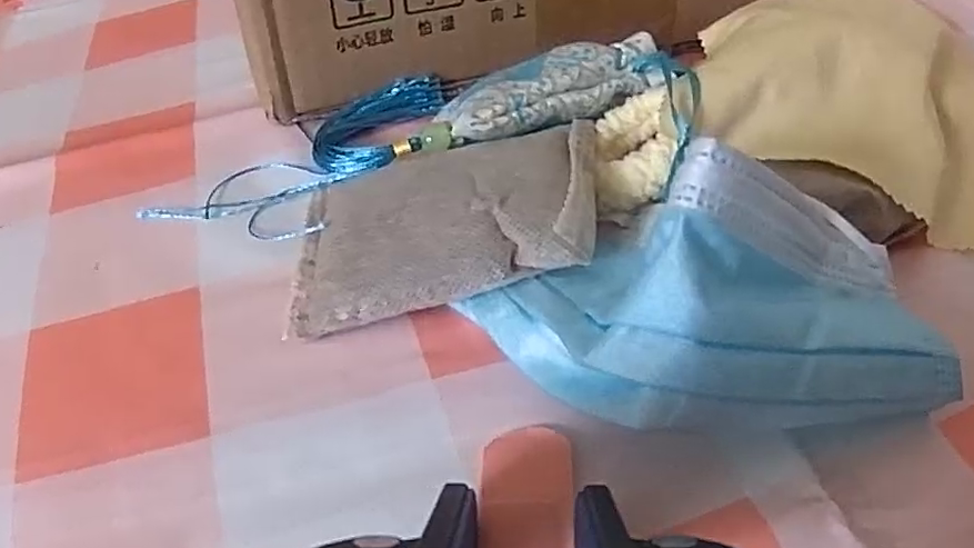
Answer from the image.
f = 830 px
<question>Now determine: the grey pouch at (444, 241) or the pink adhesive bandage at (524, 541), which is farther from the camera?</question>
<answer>The grey pouch</answer>
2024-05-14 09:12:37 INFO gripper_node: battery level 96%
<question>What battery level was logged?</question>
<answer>The logged battery level was 96%.</answer>
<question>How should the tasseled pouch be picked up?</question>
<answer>Grip it gently by its body and keep the loose strands from snagging.</answer>
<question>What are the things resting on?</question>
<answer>They are on a checkered cloth in orange-pink and white.</answer>
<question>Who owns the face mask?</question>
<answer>Can't tell from the photo.</answer>
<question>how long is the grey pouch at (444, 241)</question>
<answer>Roughly 83 mm</answer>
